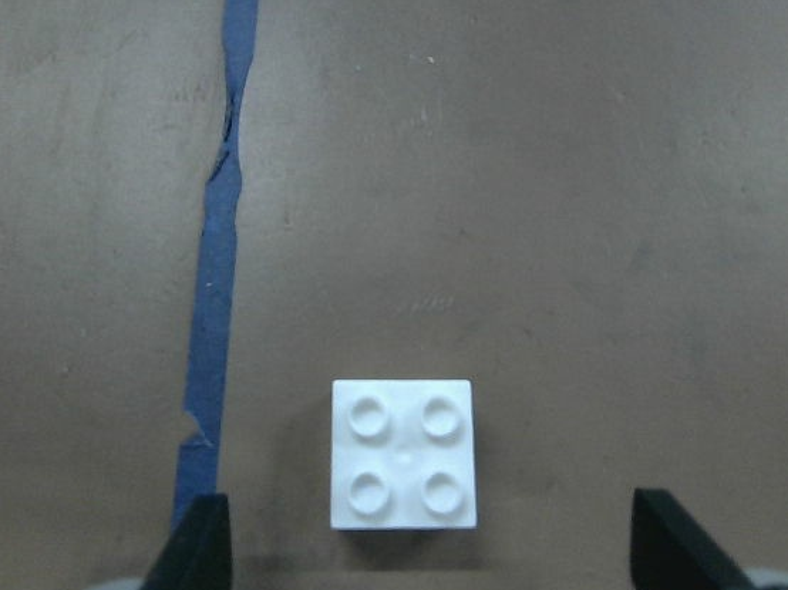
three-part TCP move to the torn tape strip: left by 56 millimetres, up by 8 millimetres, forward by 3 millimetres
the block from gripper fingertips: 26 millimetres
